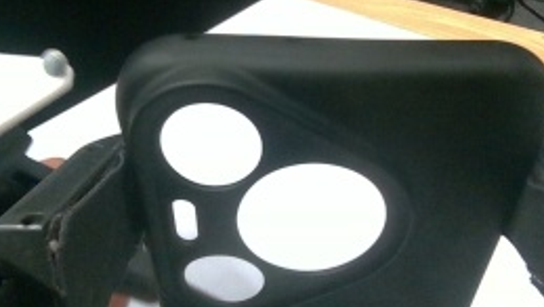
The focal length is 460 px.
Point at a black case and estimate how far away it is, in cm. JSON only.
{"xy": [423, 114], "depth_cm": 7.7}
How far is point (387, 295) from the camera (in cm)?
9.7
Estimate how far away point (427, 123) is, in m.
0.078
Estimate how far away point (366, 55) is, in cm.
7.6
